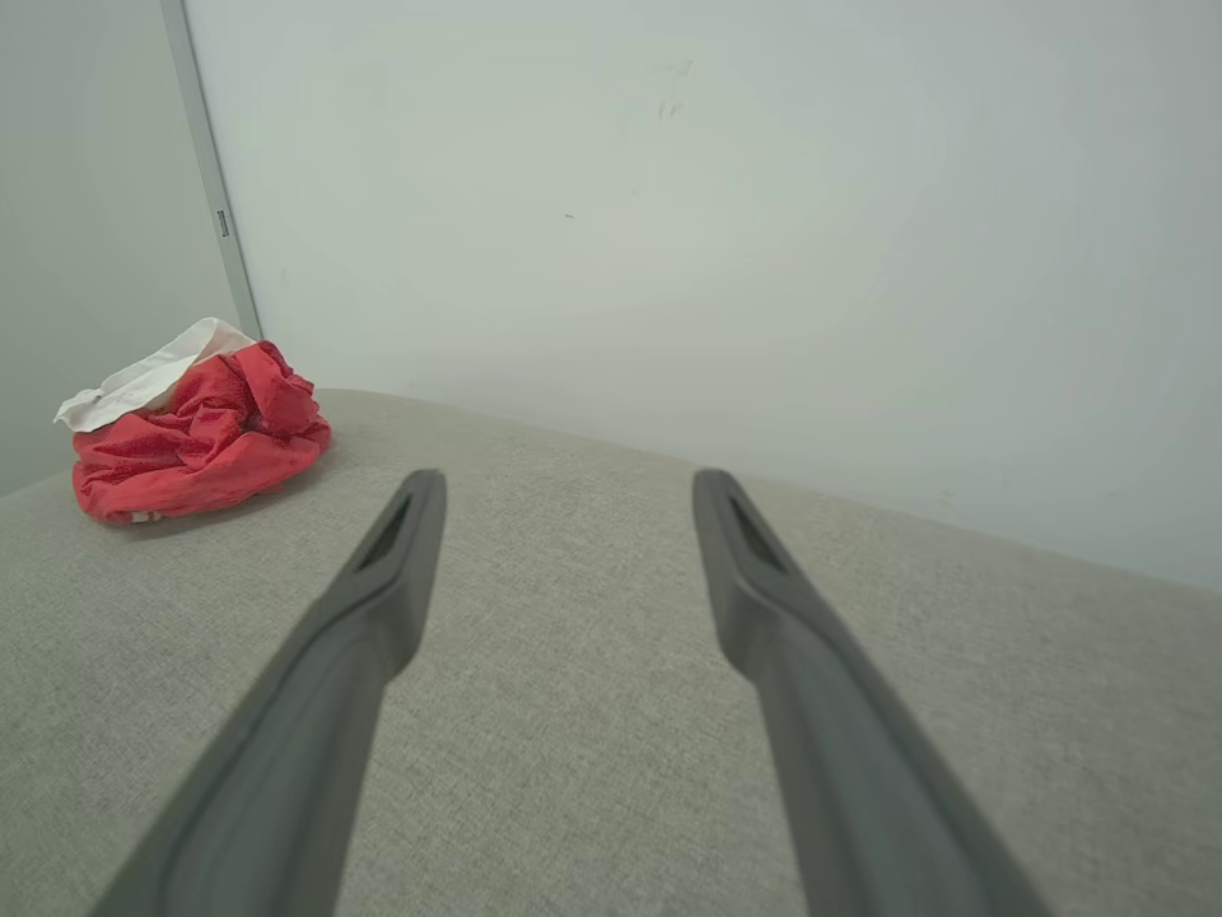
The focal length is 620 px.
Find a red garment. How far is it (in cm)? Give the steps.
Position in the image: (205, 450)
Endpoints: (78, 495), (312, 392)
Size in pixels = sqrt((312 - 78)^2 + (495 - 392)^2) = 256 px
True size: about 16.7 cm
Distance = focal length * true size / size in pixels = 620 * 16.7 / 256 = 40.4 cm
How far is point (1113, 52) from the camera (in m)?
0.375
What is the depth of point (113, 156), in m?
0.789
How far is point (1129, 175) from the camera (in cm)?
39.2
